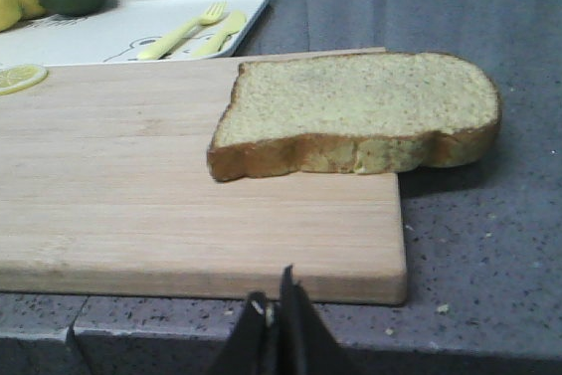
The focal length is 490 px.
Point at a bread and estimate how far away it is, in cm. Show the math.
Location: (351, 105)
Opposite edges: (219, 121), (500, 106)
Size in pixels = sqrt((500 - 219)**2 + (121 - 106)**2) = 281 px
Physical size ~ 13.8 cm
Distance = focal length * physical size / size in pixels = 490 * 13.8 / 281 = 24.1 cm
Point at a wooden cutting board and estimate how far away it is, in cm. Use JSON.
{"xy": [133, 195], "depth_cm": 23.7}
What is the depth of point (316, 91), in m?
0.273
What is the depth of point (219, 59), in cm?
38.6
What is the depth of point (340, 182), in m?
0.227
